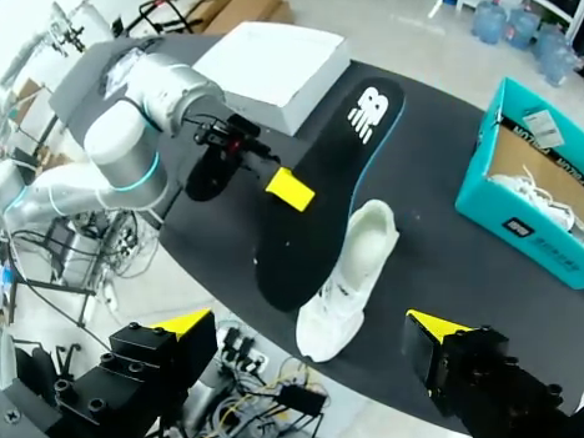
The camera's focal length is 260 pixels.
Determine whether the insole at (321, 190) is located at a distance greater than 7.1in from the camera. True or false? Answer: True
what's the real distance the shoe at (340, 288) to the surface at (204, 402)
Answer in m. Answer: Close to 0.974m.
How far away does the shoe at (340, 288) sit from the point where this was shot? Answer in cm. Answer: It's about 33.4cm away.
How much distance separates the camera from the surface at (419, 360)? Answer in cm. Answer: Maybe 8.5cm.
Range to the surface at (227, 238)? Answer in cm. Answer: Maybe 56.2cm.
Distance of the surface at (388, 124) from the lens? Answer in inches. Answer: Roughly 8.9in.
